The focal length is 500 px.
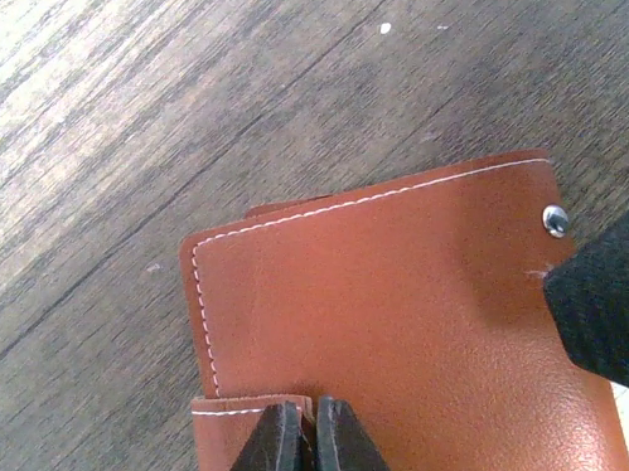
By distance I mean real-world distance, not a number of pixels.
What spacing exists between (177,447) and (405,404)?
0.185 ft

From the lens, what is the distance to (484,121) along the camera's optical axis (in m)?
0.12

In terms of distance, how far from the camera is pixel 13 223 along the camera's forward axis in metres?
0.13

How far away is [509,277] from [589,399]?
0.03 m

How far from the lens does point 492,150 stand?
4.55 inches

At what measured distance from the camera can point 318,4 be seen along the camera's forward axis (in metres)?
0.13

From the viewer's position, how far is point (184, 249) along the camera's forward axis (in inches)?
4.43

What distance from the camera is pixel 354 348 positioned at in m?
0.10

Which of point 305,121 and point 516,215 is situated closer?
point 516,215

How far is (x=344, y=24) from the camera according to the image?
4.98 inches

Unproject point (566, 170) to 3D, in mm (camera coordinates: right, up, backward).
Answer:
(57, 15, -112)

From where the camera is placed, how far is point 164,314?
4.77 inches

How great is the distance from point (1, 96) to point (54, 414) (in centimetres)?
9.0

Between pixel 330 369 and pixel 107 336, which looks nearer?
pixel 330 369

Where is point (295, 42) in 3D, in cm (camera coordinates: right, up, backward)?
(-0.5, 5.0, -12.8)

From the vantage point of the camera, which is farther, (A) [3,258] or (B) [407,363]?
(A) [3,258]

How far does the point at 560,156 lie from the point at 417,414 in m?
0.07
